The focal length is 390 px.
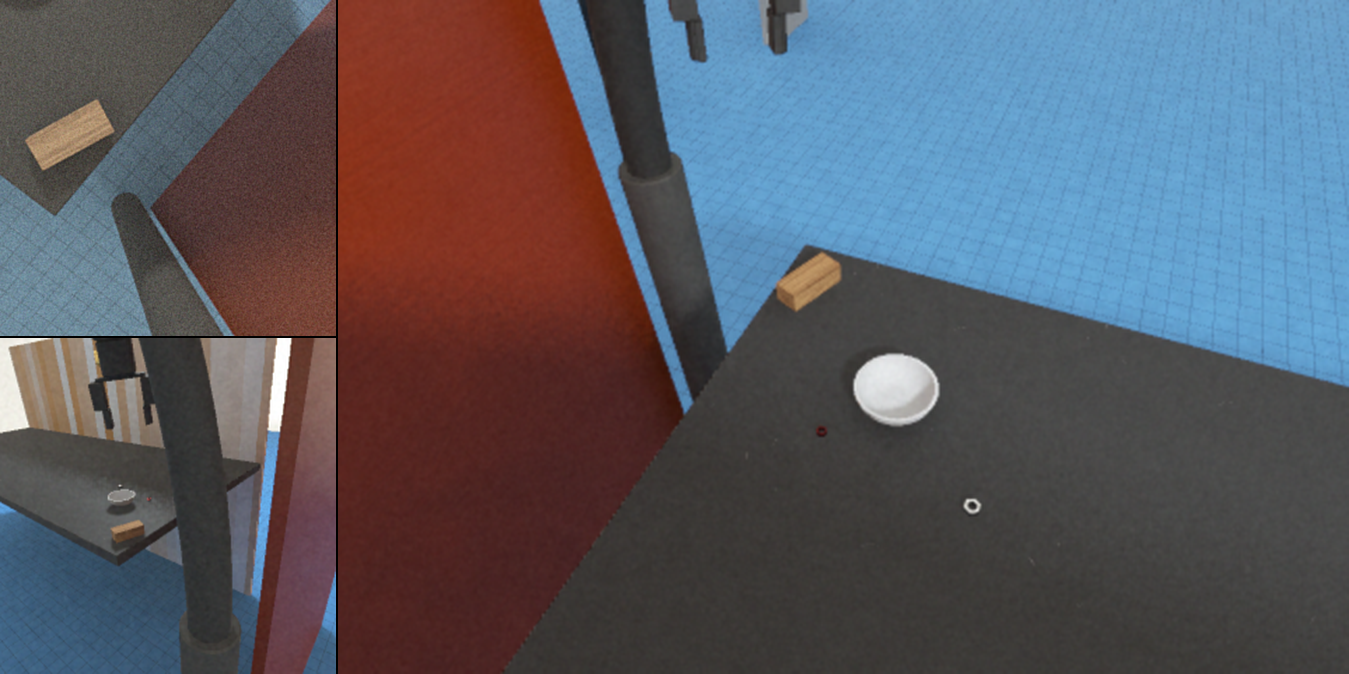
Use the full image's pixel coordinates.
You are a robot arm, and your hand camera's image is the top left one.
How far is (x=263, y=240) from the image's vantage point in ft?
2.152

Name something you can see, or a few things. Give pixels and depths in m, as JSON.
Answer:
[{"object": "block", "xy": [70, 134], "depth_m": 0.335}]

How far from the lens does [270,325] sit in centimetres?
52.9

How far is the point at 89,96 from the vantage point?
357 mm

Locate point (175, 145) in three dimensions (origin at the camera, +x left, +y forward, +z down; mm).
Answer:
(-16, 1115, -65)

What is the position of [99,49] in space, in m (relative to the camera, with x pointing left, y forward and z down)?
(0.063, 0.351, -0.108)

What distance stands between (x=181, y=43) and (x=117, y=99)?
7.7 centimetres

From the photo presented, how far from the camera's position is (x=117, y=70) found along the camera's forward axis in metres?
0.358

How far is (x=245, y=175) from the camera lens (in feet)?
2.763

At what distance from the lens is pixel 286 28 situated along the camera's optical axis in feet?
3.688

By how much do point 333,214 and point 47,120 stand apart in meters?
0.424

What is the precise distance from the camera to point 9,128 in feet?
1.129

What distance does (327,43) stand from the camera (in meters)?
0.967
